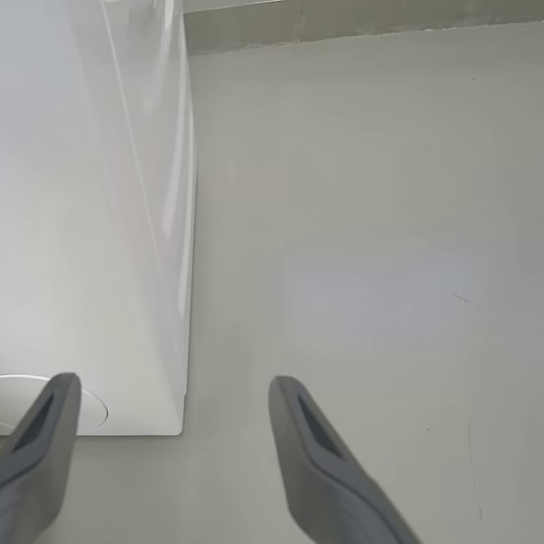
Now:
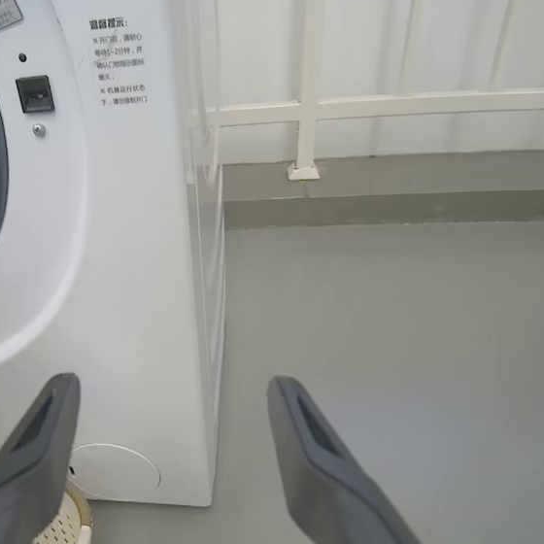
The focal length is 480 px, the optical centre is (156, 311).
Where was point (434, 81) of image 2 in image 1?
out of view
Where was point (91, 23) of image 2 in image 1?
out of view
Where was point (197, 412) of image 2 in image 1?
[142, 328]
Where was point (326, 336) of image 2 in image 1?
[328, 187]
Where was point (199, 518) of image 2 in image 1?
[165, 445]
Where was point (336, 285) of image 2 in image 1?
[339, 117]
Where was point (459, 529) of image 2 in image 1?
[509, 438]
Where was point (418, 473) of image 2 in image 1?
[452, 365]
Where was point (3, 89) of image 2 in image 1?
out of view
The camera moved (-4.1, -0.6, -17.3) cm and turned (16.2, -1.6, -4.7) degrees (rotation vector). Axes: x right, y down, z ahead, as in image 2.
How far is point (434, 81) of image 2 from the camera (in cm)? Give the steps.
In image 1: out of view, so can't triangulate
Estimated depth ≈ 100.6 cm
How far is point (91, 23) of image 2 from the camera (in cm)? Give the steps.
In image 1: out of view, so can't triangulate
Estimated depth ≈ 26.1 cm
